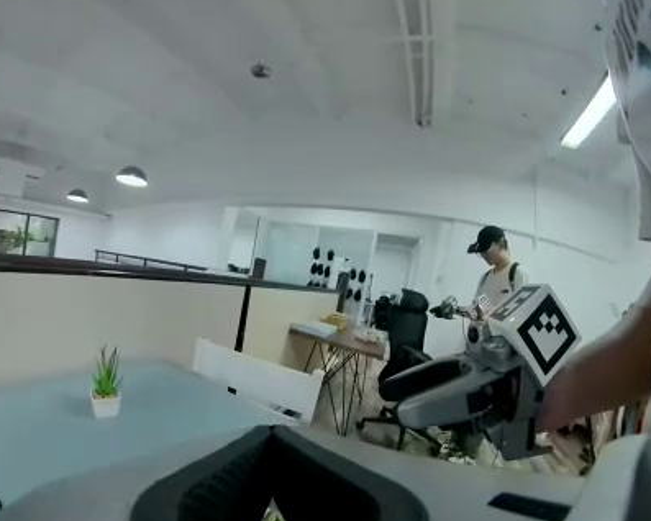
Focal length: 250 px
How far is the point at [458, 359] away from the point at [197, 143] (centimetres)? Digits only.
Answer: 517.2
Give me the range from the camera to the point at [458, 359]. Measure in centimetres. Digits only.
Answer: 25.9
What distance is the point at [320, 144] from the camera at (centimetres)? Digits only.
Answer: 356.4
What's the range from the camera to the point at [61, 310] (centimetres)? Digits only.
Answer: 33.6
